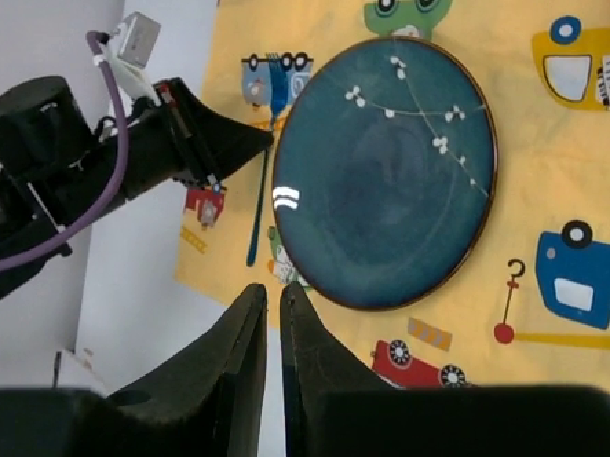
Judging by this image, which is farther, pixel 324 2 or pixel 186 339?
pixel 324 2

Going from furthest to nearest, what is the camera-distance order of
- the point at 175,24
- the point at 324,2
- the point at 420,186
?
the point at 175,24
the point at 324,2
the point at 420,186

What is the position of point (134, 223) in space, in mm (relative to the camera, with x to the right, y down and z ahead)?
(-231, -6, 732)

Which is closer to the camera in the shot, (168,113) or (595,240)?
(595,240)

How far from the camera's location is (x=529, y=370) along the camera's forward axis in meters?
0.356

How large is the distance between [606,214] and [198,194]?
0.428 metres

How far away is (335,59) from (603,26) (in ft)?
0.658

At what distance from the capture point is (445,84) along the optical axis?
39.1 centimetres

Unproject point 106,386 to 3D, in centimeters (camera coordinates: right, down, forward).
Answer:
(-2.9, 2.3, 7.9)

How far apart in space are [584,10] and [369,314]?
26.5cm

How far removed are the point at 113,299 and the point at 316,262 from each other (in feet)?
1.348

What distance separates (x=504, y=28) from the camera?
381mm

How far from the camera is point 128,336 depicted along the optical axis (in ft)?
2.381

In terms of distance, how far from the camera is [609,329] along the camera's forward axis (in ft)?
1.068

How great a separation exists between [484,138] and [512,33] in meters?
0.079

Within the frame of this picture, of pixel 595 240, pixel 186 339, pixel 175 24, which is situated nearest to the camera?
pixel 186 339

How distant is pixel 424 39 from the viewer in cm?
42.6

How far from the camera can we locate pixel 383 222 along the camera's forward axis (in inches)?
17.20

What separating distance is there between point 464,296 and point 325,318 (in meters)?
0.301

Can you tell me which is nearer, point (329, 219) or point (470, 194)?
point (470, 194)

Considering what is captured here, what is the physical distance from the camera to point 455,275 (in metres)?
0.397

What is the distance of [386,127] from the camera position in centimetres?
44.0

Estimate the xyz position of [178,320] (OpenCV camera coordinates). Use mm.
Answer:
(-150, 108, 643)
